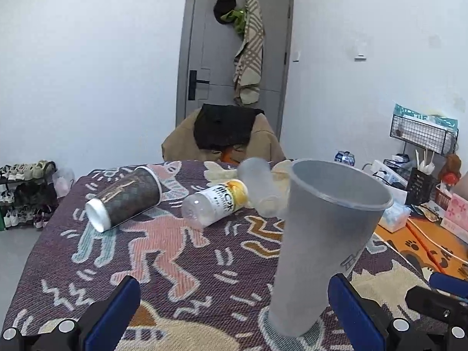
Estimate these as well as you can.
1. If x-coordinates increased from the right edge toward the left edge, would the frosted plastic cup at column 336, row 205 have a lower x-coordinate than the small bottle at column 206, row 206?
yes
2. If the photo were rotated a quarter turn clockwise, would the frosted plastic cup end up nearer the bottom or top?
bottom
